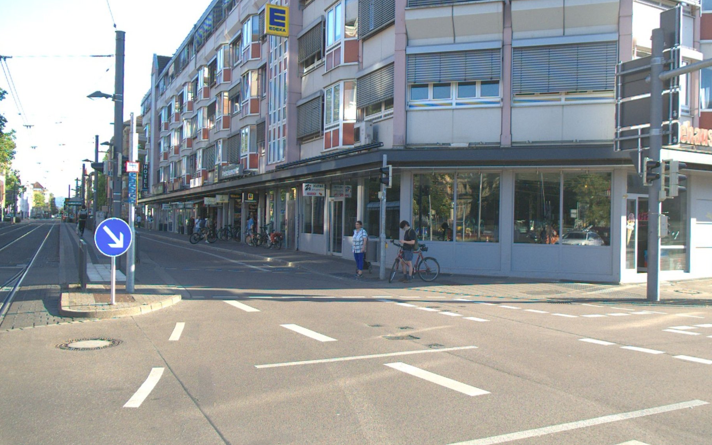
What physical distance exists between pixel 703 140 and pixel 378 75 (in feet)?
33.9

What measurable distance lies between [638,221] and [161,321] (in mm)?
14727

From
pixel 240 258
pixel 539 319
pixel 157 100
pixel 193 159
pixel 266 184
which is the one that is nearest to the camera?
pixel 539 319

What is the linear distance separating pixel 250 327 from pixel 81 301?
3328mm

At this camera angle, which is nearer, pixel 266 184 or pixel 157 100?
pixel 266 184

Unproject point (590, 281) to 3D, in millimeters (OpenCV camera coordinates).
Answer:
(6535, 1584, 17635)

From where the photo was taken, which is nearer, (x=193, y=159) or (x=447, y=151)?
(x=447, y=151)

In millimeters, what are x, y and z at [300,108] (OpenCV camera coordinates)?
(-2579, -5006, 29207)

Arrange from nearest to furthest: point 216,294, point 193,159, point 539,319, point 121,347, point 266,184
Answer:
point 121,347 → point 539,319 → point 216,294 → point 266,184 → point 193,159

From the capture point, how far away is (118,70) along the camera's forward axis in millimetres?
18124

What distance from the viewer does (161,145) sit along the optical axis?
68.2 m

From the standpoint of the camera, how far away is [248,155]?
119 feet

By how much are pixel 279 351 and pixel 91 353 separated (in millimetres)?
2078

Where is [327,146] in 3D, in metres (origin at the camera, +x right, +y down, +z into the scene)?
(-1.16, -2.91, 25.43)

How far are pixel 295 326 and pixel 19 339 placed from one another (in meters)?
3.59

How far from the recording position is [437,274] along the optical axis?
1793 cm

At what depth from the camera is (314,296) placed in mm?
13147

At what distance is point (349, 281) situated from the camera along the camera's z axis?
56.2 feet

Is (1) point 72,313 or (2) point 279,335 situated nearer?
(2) point 279,335

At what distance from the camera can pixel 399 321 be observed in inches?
391

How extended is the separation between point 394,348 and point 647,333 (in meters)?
4.13

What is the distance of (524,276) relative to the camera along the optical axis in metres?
18.7

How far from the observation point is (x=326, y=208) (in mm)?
26613
